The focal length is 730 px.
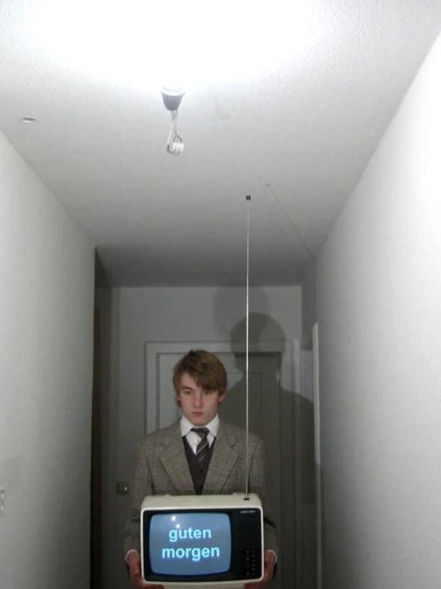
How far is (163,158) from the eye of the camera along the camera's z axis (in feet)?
6.89

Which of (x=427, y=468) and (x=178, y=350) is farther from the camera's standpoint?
(x=178, y=350)

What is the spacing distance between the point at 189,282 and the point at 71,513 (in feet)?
5.62

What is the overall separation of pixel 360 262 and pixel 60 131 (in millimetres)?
966

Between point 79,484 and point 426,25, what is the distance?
2.05m

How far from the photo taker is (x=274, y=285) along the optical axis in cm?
413

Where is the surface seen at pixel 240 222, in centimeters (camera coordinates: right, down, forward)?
(8, -27, 280)

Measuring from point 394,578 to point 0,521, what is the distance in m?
0.98

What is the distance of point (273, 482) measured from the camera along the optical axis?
13.2ft

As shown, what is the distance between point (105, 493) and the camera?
400cm

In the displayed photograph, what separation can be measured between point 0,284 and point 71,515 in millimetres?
1128

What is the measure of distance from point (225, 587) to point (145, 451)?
0.56 metres

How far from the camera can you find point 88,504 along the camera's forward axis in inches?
116

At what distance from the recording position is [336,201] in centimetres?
251

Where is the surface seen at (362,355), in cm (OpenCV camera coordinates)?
(42, 18, 220)

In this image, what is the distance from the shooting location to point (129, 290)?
13.8 feet

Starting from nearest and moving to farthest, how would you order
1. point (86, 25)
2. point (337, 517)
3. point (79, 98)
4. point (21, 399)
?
point (86, 25), point (79, 98), point (21, 399), point (337, 517)

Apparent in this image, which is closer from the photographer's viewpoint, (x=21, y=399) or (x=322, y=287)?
(x=21, y=399)

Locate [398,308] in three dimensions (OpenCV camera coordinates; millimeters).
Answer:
(419, 33, 1727)

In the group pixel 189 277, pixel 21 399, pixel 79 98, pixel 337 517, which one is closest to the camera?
pixel 79 98

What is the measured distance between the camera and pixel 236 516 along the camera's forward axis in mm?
1955

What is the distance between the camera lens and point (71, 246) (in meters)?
2.69

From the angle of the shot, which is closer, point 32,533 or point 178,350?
point 32,533
